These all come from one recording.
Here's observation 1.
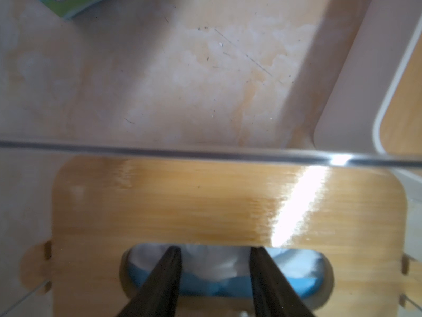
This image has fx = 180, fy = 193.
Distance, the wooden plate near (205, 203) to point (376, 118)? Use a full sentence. Going straight from the wooden plate near (205, 203) to point (376, 118) covers 94 mm.
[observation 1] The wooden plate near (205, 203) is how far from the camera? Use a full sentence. Seen from the camera, the wooden plate near (205, 203) lies at a depth of 79 mm.
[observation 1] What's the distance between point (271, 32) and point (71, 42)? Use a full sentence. The Euclidean distance from point (271, 32) to point (71, 42) measures 160 mm.
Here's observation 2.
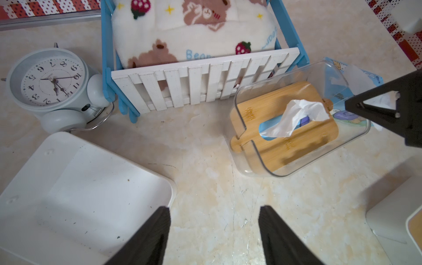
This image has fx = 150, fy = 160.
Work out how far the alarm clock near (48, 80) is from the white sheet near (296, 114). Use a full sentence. The distance from the alarm clock near (48, 80) to the white sheet near (296, 114) is 383 mm.
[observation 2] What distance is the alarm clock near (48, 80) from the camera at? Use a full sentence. The alarm clock near (48, 80) sits 228 mm from the camera.
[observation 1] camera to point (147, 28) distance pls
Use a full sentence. From the look of it, point (147, 28) is 141 mm from the camera.
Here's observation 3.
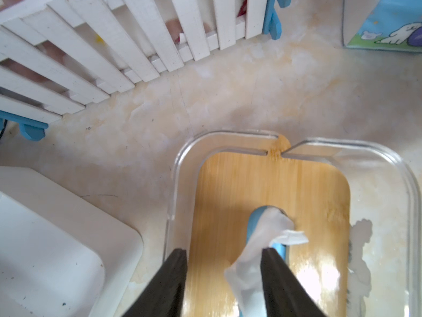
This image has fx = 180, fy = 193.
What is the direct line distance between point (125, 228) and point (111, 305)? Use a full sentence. The segment joining point (125, 228) and point (111, 305) has a length of 61 mm.
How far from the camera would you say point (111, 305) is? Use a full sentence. The z-distance from the camera to point (111, 305) is 171 mm.
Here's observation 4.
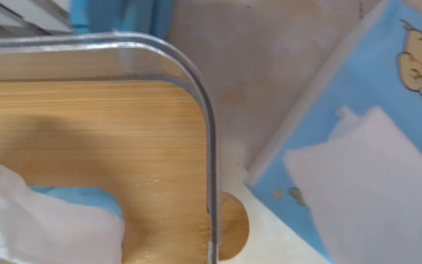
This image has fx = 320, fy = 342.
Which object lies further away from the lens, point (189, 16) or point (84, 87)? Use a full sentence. Of point (189, 16) and point (84, 87), the one with the larger depth is point (189, 16).
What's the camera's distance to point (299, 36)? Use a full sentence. Relative to the camera, point (299, 36) sits at a depth of 192 mm.
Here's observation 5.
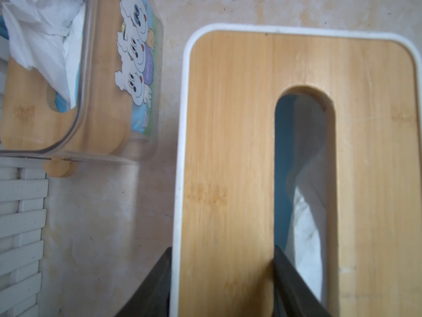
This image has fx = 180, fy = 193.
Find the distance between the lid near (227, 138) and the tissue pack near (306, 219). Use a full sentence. The segment joining the lid near (227, 138) and the tissue pack near (306, 219) has a length of 54 mm.
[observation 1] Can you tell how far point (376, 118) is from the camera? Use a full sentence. The camera depth at point (376, 118) is 88 mm.
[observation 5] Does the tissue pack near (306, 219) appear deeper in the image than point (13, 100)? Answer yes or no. no
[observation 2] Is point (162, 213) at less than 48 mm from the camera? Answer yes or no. no
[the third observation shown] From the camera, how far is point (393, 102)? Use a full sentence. In camera coordinates, point (393, 102) has a depth of 179 mm.
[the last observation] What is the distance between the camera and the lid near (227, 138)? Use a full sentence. Seen from the camera, the lid near (227, 138) lies at a depth of 83 mm.
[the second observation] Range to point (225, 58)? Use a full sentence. The distance between the lens and point (225, 58) is 212 mm.
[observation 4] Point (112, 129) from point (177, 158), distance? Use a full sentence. Measured in 3D, the distance from point (112, 129) to point (177, 158) is 28 mm.
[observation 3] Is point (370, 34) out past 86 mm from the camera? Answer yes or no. yes
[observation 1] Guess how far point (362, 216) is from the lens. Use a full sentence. Point (362, 216) lies at roughly 80 mm from the camera.
